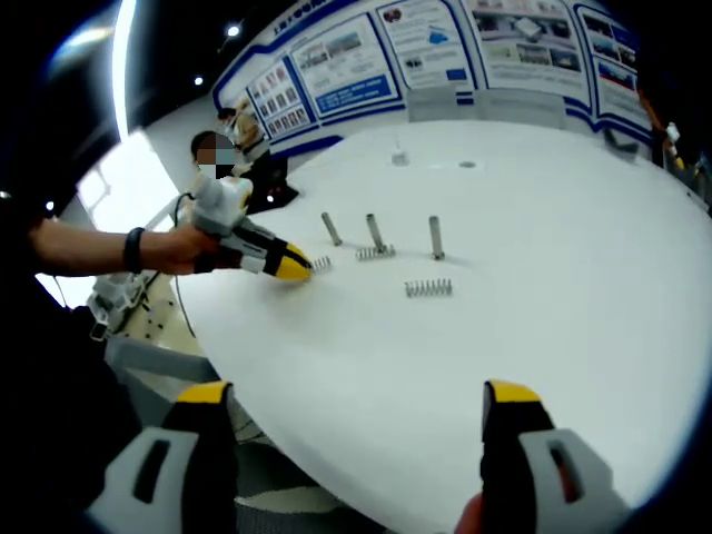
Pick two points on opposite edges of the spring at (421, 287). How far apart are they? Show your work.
Actual size ~ 5.2 cm
Endpoints: (405, 289), (452, 286)
Apparent size = sqrt((452 - 405)**2 + (289 - 286)**2) = 47 px
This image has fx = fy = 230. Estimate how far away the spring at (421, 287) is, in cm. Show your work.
Distance from the camera = focal length * actual size / apparent size = 230 * 5.2 / 47 = 25.4 cm
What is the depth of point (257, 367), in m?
0.249
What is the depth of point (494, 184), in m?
0.363
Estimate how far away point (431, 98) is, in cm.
145.1
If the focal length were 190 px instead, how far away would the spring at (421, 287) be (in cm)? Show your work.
Distance from the camera = focal length * actual size / apparent size = 190 * 5.2 / 47 = 21.0 cm
